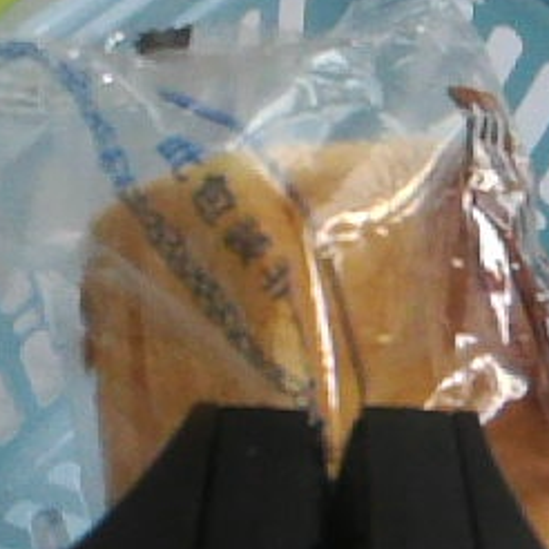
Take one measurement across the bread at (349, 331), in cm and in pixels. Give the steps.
Physical span ~ 6.9 cm
Edge pixels: (83, 282), (537, 366)
Span in pixels = sqrt((537 - 83)**2 + (366 - 282)**2) = 462 px
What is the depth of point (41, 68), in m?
0.177
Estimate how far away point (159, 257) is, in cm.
15.0
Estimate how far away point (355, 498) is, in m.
0.101
